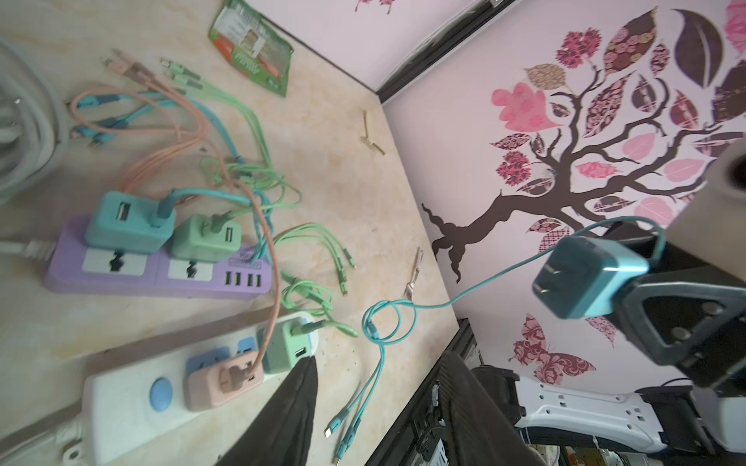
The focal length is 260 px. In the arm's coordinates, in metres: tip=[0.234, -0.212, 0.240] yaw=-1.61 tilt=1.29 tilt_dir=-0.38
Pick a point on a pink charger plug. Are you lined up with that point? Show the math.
Pink charger plug: pixel (216, 384)
Going straight down, the gripper lands at: (170, 411)
Gap right in the image ≈ 0.008 m
Gap up in the image ≈ 0.013 m
Image right, in the arm's axes = (cos(yaw), sin(yaw)) = (cos(-1.61), sin(-1.61)) = (-0.039, -0.999)
Image up, in the arm's axes = (-sin(yaw), cos(yaw)) = (0.999, -0.039)
Move = gap right · image right + gap up · image up = 0.008 · (-0.039, -0.999) + 0.013 · (0.999, -0.039) = (0.013, -0.008) m
Goal = tip + move = (0.234, -0.212) + (0.013, -0.008) = (0.247, -0.220) m
Distance to move = √(0.013² + (-0.008)²) = 0.015 m
Lined up (within 0.02 m)? 0.015 < 0.02, so yes
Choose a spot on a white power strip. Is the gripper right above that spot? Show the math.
White power strip: pixel (122, 423)
Going straight down, the gripper lands at: (170, 411)
Gap right in the image ≈ -0.025 m
Gap up in the image ≈ -0.007 m
Image right, in the arm's axes = (cos(yaw), sin(yaw)) = (cos(-1.61), sin(-1.61)) = (-0.039, -0.999)
Image up, in the arm's axes = (-sin(yaw), cos(yaw)) = (0.999, -0.039)
Move = gap right · image right + gap up · image up = -0.025 · (-0.039, -0.999) + (-0.007) · (0.999, -0.039) = (-0.006, 0.025) m
Goal = tip + move = (0.234, -0.212) + (-0.006, 0.025) = (0.228, -0.187) m
Distance to move = √((-0.006)² + 0.025²) = 0.026 m
Lined up (within 0.02 m)? 0.026 ≥ 0.02, so no
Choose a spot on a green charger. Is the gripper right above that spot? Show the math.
Green charger: pixel (208, 237)
Going straight down, the gripper lands at: (170, 411)
Gap right in the image ≈ -0.035 m, ignoring height (the point only appears right of the landing spot because of the viewpoint)
Gap up in the image ≈ 0.104 m
Image right, in the arm's axes = (cos(yaw), sin(yaw)) = (cos(-1.61), sin(-1.61)) = (-0.039, -0.999)
Image up, in the arm's axes = (-sin(yaw), cos(yaw)) = (0.999, -0.039)
Move = gap right · image right + gap up · image up = -0.035 · (-0.039, -0.999) + 0.104 · (0.999, -0.039) = (0.105, 0.031) m
Goal = tip + move = (0.234, -0.212) + (0.105, 0.031) = (0.339, -0.181) m
Distance to move = √(0.105² + 0.031²) = 0.109 m
Lined up (within 0.02 m)? 0.109 ≥ 0.02, so no
